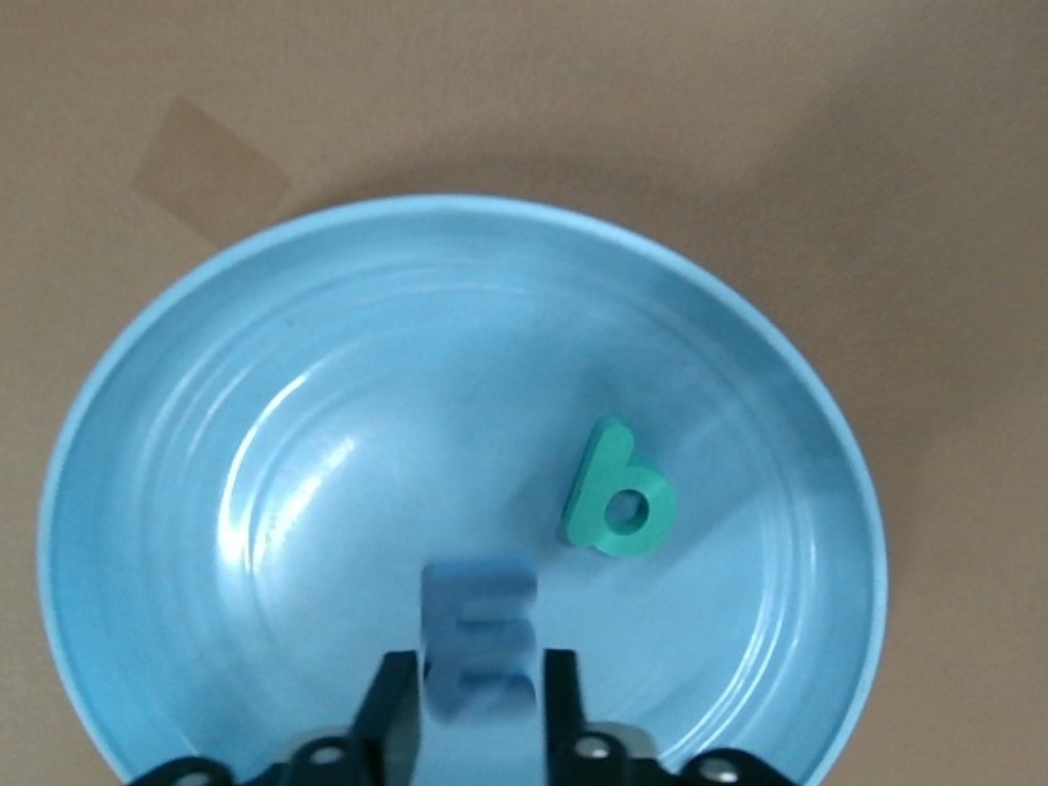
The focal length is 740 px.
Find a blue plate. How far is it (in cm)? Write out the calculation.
Location: (361, 401)
Endpoints: (47, 483), (875, 495)
Size in pixels = sqrt((875 - 47)^2 + (495 - 483)^2) = 828 px
Real size: about 18.2 cm
Distance from the camera = focal length * real size / size in pixels = 740 * 18.2 / 828 = 16.3 cm
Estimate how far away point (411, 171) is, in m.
0.17
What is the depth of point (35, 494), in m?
0.19
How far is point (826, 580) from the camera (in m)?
0.18
